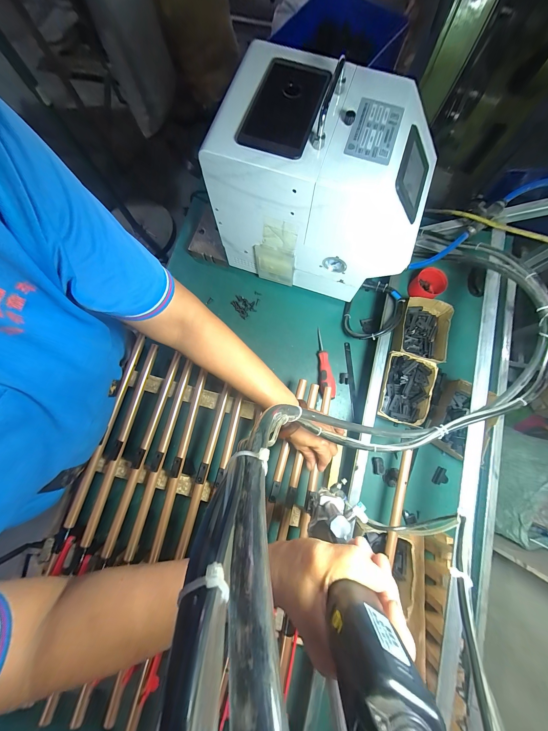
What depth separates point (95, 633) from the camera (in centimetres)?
21.3

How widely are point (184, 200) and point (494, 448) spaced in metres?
2.116

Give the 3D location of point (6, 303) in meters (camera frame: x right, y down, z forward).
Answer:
(-0.210, -0.049, 0.198)

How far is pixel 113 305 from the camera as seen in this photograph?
0.256m

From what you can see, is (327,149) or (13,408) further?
(327,149)

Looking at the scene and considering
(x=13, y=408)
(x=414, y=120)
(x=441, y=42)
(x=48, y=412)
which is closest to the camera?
(x=13, y=408)

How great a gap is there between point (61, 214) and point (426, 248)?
0.684 m

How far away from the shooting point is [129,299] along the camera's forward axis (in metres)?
0.262

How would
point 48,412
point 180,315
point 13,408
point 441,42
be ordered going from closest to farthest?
point 13,408
point 48,412
point 180,315
point 441,42

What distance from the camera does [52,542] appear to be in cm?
44.2

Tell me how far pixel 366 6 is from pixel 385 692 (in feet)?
4.465

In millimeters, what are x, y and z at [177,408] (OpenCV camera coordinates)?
(-195, 87, 509)

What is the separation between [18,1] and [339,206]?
6.338 feet

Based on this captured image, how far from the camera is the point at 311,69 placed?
0.357 metres

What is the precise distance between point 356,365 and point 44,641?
0.575m

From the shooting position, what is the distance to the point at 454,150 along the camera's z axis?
702 mm

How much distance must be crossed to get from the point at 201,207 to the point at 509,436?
1104mm

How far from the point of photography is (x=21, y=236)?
17.8 cm

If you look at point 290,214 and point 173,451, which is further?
point 173,451

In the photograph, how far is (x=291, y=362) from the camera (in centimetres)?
56.7

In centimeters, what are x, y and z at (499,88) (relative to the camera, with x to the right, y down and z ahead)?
(52.4, -64.2, 58.6)

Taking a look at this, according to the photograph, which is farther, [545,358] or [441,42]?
[441,42]

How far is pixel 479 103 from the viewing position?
57.0 centimetres
